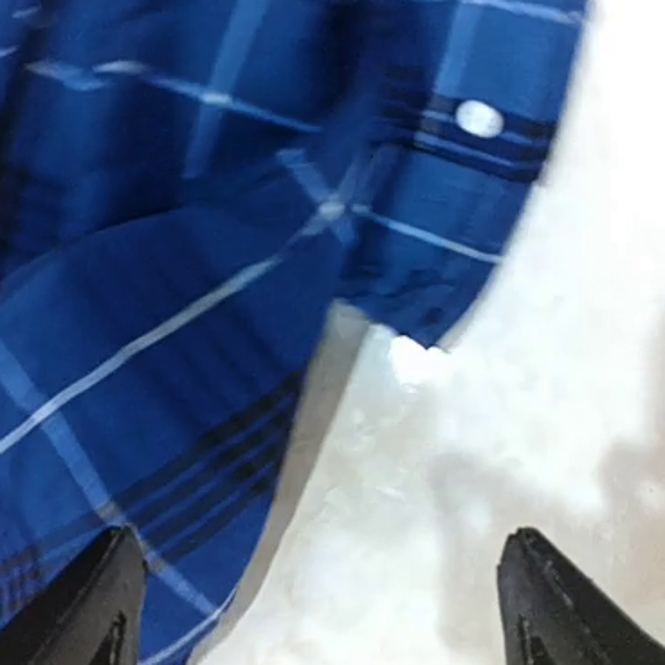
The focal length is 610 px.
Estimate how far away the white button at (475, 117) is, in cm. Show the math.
Real size ≈ 1.8 cm
Endpoints: (457, 108), (501, 130)
Apparent size = √((501 − 457)² + (130 − 108)²) = 49 px
Distance = focal length × real size / apparent size = 610 × 1.8 / 49 = 22.4 cm
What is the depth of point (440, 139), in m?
0.220
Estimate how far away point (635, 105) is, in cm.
20.0
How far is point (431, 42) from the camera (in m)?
0.227
